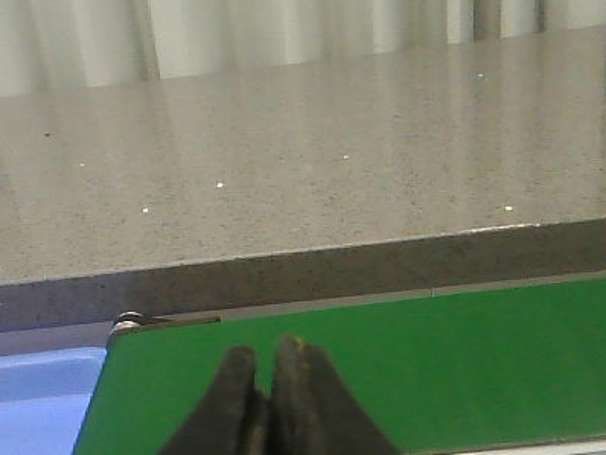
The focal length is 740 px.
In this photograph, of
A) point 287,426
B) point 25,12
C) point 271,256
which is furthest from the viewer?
point 25,12

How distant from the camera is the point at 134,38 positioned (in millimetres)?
1103

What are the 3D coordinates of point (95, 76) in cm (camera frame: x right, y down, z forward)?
(-31.7, -23.0, 113.1)

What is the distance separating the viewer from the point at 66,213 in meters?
0.666

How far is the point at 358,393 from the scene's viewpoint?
1.408 ft

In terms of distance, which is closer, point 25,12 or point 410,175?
point 410,175

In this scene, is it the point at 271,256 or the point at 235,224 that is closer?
the point at 271,256

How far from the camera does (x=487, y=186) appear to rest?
0.613m

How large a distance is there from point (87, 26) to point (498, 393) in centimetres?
88.2

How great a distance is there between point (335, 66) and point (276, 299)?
60.2cm

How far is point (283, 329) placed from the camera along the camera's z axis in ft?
1.622

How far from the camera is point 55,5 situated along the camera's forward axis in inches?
42.29

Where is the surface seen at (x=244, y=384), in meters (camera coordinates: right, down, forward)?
(-0.008, 0.021, 0.101)

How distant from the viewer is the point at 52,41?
1096mm

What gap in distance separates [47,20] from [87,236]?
0.597 meters

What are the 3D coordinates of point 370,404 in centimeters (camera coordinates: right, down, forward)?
(3.8, 9.9, 41.9)

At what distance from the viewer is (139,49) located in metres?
1.104

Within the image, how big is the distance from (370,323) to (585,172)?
0.813ft

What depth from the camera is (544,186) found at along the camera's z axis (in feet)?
1.971

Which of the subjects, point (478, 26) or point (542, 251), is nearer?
point (542, 251)

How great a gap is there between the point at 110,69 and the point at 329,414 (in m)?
1.101

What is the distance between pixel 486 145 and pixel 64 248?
15.37 inches

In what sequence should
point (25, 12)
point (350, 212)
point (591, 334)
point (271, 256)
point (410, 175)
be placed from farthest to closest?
point (25, 12)
point (410, 175)
point (350, 212)
point (271, 256)
point (591, 334)
